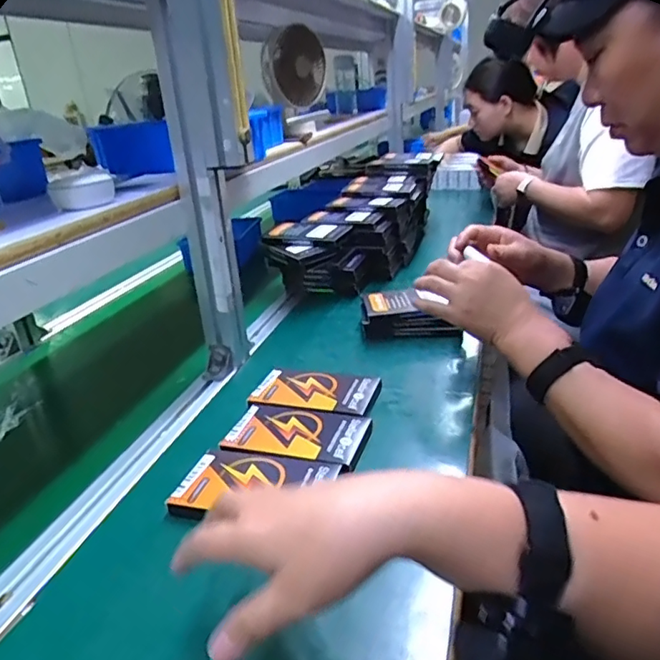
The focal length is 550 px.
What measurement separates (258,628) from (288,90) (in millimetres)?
941

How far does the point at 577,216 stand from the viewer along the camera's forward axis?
44.05 inches

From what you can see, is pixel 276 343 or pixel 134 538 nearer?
pixel 134 538

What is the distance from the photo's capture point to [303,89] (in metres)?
1.028

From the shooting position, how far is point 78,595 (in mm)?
411

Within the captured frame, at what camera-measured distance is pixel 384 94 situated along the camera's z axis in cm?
154.7

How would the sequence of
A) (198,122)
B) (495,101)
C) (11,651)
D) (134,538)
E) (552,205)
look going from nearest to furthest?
(11,651)
(134,538)
(198,122)
(552,205)
(495,101)

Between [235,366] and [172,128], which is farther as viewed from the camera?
[235,366]

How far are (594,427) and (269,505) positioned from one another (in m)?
0.320

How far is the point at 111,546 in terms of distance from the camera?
453 mm

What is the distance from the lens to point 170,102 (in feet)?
1.903

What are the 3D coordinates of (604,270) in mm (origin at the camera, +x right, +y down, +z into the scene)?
(376, -82, 757)

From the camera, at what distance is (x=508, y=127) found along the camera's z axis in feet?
5.062

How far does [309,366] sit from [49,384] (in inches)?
16.79

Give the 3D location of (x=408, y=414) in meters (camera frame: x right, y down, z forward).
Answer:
(0.084, 0.091, 0.590)

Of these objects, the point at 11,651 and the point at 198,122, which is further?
the point at 198,122

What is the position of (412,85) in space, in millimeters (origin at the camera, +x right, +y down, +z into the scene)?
(224, -663, 1497)

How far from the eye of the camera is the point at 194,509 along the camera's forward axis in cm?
46.1

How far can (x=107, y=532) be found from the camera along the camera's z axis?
0.468 m

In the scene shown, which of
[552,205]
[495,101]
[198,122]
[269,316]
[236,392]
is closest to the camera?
[198,122]

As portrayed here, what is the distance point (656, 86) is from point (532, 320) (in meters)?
0.230

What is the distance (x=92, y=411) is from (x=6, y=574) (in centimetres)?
49.9

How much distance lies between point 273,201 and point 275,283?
43.7 cm
